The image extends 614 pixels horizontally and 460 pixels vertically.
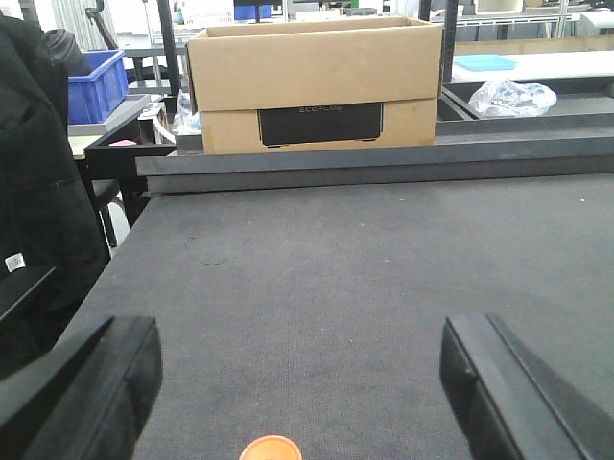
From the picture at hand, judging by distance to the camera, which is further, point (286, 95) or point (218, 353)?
point (286, 95)

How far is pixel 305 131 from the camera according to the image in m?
0.91

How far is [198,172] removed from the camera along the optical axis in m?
0.91

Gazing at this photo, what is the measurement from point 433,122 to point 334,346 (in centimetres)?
54.8

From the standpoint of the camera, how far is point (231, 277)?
0.68 metres

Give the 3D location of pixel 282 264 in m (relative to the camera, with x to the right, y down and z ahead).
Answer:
(-0.021, 0.081, 0.696)

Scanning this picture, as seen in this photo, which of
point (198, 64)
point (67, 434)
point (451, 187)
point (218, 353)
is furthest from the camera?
point (451, 187)

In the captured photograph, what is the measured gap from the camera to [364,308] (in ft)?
1.96

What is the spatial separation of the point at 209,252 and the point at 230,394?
290mm

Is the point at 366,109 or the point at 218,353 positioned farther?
the point at 366,109

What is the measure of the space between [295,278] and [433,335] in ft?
0.66

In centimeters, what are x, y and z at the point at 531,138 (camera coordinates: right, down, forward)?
(51.6, -15.6, 105.6)

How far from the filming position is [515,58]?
2.18m

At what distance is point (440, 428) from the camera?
440 mm

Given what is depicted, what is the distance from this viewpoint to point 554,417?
73 mm

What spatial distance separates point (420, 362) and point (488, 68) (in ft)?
5.74

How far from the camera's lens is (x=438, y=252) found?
706 millimetres

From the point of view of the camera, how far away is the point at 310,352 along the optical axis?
0.53 meters

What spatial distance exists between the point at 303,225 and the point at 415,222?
186mm

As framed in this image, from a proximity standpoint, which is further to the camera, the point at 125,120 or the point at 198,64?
the point at 125,120

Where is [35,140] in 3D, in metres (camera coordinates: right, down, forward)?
(-0.514, -0.135, 0.937)

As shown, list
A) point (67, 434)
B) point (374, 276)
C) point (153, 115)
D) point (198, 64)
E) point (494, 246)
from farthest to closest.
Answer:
point (153, 115) > point (198, 64) > point (494, 246) > point (374, 276) > point (67, 434)

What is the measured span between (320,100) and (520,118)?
0.52 meters
